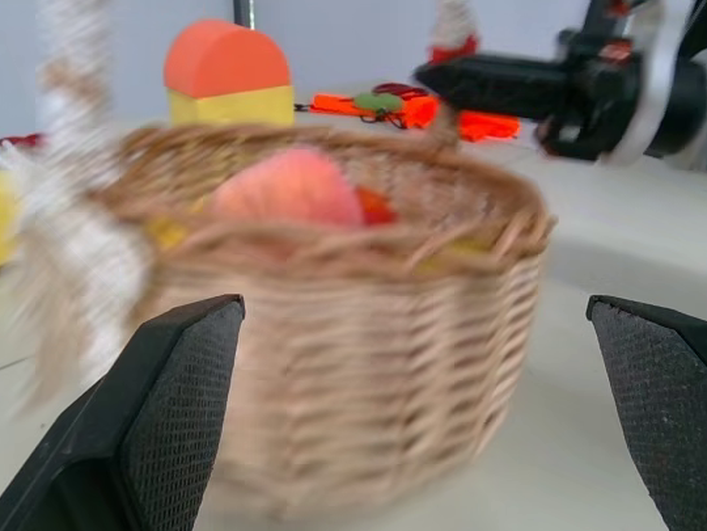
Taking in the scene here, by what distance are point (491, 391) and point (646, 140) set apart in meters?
0.142

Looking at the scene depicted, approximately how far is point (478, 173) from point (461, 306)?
12.2 centimetres

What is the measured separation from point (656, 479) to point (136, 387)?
0.079 meters

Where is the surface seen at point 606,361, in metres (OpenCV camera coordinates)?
(0.049, 0.018, 0.097)

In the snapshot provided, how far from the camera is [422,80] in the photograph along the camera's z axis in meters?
0.244

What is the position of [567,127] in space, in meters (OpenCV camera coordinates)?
(0.104, -0.067, 0.248)

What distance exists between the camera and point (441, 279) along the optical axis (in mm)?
142

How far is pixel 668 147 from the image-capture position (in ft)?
0.792

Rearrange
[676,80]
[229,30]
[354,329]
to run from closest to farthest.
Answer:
[354,329]
[676,80]
[229,30]

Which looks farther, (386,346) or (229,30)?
(229,30)

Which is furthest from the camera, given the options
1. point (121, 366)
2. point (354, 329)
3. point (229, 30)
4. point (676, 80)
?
point (229, 30)

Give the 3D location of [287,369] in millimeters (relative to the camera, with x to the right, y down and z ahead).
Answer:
(-19, 30, 148)

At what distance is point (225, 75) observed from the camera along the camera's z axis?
434 millimetres

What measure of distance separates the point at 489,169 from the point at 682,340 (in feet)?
0.621

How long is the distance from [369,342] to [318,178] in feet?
0.340

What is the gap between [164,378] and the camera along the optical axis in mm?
69

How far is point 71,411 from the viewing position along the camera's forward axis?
0.215 feet

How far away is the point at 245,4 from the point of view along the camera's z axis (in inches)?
34.83

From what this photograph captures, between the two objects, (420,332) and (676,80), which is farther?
(676,80)

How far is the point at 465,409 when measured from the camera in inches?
7.09

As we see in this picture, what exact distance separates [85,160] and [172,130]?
125mm

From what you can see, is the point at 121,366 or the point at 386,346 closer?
the point at 121,366

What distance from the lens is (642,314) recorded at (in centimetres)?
8.5
